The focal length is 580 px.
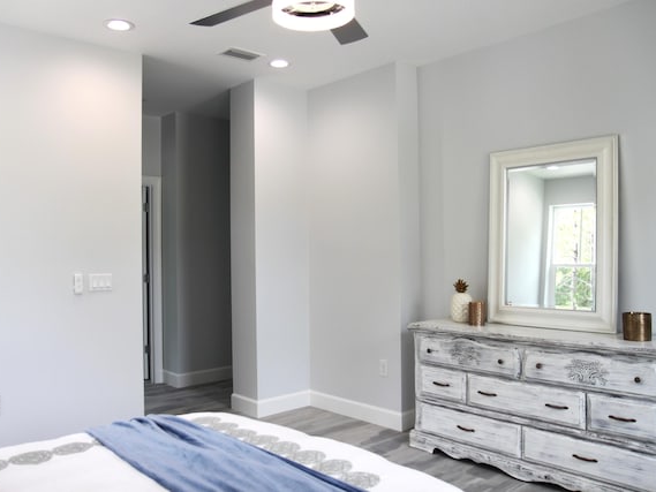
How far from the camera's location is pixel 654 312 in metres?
3.25

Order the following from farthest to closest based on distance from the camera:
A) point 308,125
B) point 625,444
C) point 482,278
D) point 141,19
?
point 308,125 > point 482,278 > point 141,19 > point 625,444

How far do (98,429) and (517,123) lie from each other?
3118mm

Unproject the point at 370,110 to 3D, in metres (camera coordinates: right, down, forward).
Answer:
(0.33, -1.07, 4.52)

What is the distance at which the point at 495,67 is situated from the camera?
158 inches

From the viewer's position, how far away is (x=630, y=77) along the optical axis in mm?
3357

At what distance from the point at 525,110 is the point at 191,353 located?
390 centimetres

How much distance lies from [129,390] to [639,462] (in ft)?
10.1

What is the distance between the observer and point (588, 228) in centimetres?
346

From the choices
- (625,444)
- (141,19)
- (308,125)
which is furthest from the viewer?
(308,125)

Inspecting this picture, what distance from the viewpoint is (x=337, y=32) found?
2611mm

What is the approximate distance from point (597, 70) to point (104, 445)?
131 inches

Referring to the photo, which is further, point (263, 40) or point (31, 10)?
point (263, 40)

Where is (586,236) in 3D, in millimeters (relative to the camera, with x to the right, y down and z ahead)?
(1537, -55, 3470)

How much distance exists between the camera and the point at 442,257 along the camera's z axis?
4.31 metres

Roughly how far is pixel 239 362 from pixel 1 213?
2.21m

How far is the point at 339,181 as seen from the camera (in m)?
4.74

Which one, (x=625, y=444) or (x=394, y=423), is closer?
(x=625, y=444)

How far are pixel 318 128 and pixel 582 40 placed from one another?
2152mm

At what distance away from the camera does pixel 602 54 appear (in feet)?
11.4

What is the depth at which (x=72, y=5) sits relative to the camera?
3.21m

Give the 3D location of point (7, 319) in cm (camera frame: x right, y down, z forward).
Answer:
(-193, 44, 343)

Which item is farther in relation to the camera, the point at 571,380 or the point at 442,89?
the point at 442,89
